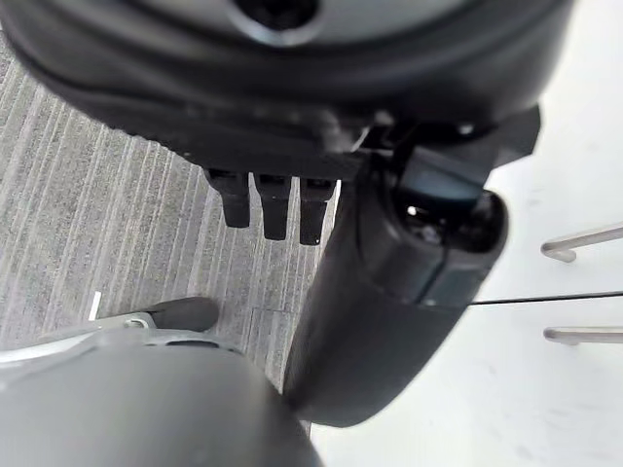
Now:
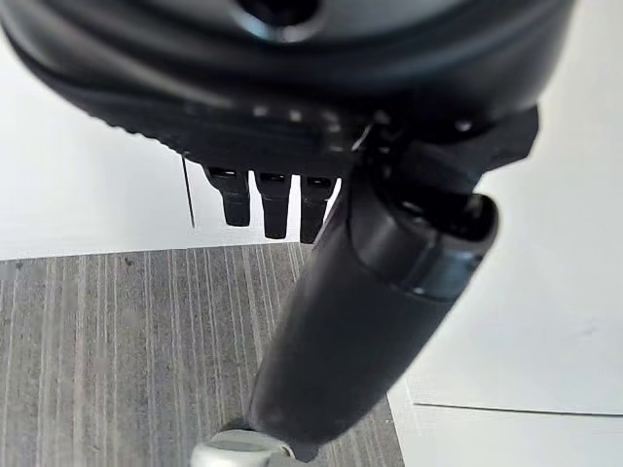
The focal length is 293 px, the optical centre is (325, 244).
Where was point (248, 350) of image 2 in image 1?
[197, 207]
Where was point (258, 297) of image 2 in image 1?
hidden
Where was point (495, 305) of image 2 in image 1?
hidden
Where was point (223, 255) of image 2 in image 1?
hidden
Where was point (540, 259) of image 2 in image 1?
hidden
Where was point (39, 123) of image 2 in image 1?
out of view
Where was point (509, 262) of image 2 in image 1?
hidden
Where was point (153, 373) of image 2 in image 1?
[90, 186]
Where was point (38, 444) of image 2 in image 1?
out of view
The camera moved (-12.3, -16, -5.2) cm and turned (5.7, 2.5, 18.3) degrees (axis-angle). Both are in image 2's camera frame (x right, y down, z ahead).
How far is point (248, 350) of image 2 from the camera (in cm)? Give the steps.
In image 1: (197, 207)
Lens distortion: small
Without the rotation = (197, 207) rotated by (-5.7, -2.5, -18.3) degrees = (181, 280)
Shift in y = 280 - 350 = -70 px
Pixels from centre = 280 - 244 = 36 px
Depth = (focal length × move down - pixels from centre × move ahead) / shift = (293 × (-16) - 36 × (-5.2)) / (-70) = (-4688 - (-187.2)) / (-70) = -4500.8 / (-70) = 64.3 cm
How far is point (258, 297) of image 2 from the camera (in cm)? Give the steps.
In image 1: hidden, so can't triangulate
Depth ≈ 69.8 cm
